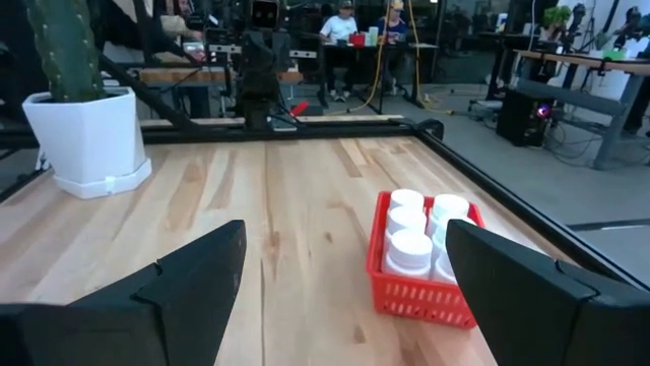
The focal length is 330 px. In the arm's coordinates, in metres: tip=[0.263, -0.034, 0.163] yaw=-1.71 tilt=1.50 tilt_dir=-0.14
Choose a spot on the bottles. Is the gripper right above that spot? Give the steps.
Bottles: at (411, 247)
Where the gripper would land: below the picture
Error right in the picture ≈ 0.064 m
Error up in the picture ≈ 0.141 m
Picture right, in the arm's axes = (cos(yaw), sin(yaw)) = (cos(-1.71), sin(-1.71)) = (-0.139, -0.990)
Picture up, in the arm's axes = (-sin(yaw), cos(yaw)) = (0.990, -0.139)
Move = error right × picture right + error up × picture up = 0.064 × (-0.139, -0.990) + 0.141 × (0.990, -0.139) = (0.131, -0.083) m
Target = tip + move = (0.263, -0.034) + (0.131, -0.083) = (0.394, -0.117) m
Length of the move = √(0.131² + (-0.083)²) = 0.155 m
Lined up (within 0.02 m)? 0.155 ≥ 0.02, so no
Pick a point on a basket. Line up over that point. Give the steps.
Basket: at (421, 285)
Where the gripper would land: below the picture
Error right in the picture ≈ 0.070 m
Error up in the picture ≈ 0.121 m
Picture right, in the arm's axes = (cos(yaw), sin(yaw)) = (cos(-1.71), sin(-1.71)) = (-0.139, -0.990)
Picture up, in the arm's axes = (-sin(yaw), cos(yaw)) = (0.990, -0.139)
Move = error right × picture right + error up × picture up = 0.070 × (-0.139, -0.990) + 0.121 × (0.990, -0.139) = (0.110, -0.086) m
Target = tip + move = (0.263, -0.034) + (0.110, -0.086) = (0.373, -0.120) m
Length of the move = √(0.110² + (-0.086)²) = 0.140 m
Already lined up (within 0.02 m)? 0.140 ≥ 0.02, so no
